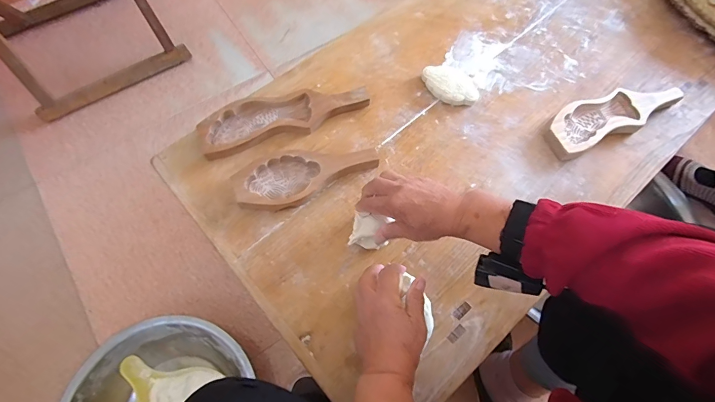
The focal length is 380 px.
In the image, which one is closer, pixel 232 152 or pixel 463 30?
pixel 232 152

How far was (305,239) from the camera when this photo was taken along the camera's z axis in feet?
1.769

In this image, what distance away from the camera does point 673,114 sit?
2.111 ft

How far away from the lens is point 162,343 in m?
0.715

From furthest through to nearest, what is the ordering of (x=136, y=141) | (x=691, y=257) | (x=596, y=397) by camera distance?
(x=136, y=141)
(x=596, y=397)
(x=691, y=257)

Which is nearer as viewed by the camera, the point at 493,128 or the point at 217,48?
the point at 493,128

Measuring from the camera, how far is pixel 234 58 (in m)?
1.029

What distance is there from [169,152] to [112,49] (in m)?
0.724

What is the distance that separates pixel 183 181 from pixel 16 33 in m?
0.939

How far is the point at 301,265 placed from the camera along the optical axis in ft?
1.723

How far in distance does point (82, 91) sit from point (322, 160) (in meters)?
0.791

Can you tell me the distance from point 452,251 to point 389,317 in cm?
17.6

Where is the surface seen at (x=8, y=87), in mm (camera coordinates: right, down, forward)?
(-883, -287, 962)

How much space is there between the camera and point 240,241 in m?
0.538

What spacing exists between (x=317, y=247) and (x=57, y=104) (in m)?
0.866

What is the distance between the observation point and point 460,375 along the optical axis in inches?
18.98

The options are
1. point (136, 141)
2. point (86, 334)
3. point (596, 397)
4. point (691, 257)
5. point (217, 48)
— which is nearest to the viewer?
point (691, 257)

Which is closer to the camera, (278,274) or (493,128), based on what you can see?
(278,274)

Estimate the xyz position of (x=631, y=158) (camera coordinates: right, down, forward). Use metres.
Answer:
(0.435, -0.068, 0.602)

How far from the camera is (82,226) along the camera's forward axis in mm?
842

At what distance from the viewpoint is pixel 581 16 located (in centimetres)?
73.0

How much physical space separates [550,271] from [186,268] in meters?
0.710

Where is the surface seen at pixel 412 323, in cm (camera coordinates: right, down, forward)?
(6.0, 13.2, 41.0)
